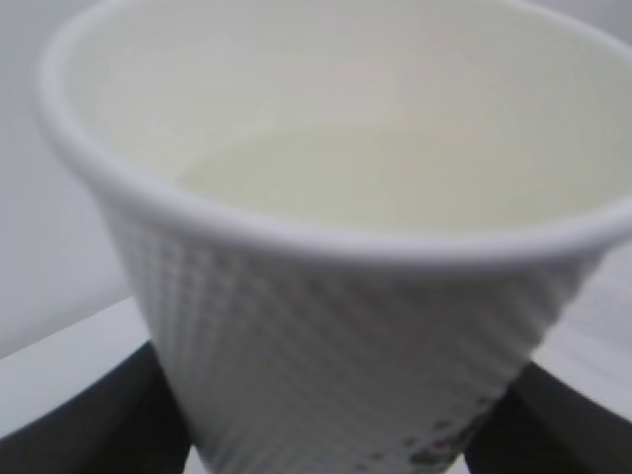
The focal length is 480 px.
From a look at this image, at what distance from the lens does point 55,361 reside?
0.342 m

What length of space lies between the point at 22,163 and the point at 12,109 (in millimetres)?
37

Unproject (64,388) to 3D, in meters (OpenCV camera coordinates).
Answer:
(-0.165, 0.110, 0.322)

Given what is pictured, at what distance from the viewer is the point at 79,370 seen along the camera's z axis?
335mm

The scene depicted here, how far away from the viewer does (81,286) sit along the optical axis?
402mm

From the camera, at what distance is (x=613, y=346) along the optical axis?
34.2cm

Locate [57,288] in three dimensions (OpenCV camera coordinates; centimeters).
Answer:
(-20.4, 5.4, 38.8)

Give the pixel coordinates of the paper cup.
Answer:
(336, 326)

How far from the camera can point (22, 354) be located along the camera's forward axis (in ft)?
1.145

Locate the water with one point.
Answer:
(395, 172)

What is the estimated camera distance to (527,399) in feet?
0.262

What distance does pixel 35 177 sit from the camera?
13.34 inches

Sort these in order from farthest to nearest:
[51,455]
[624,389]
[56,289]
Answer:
1. [56,289]
2. [624,389]
3. [51,455]

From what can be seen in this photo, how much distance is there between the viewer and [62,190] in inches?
14.03

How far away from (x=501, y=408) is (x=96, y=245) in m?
0.374

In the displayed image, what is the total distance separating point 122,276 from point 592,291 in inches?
15.44

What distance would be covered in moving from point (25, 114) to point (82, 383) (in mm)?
180

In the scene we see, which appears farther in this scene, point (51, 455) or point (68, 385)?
point (68, 385)

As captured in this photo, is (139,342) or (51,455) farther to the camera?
(139,342)
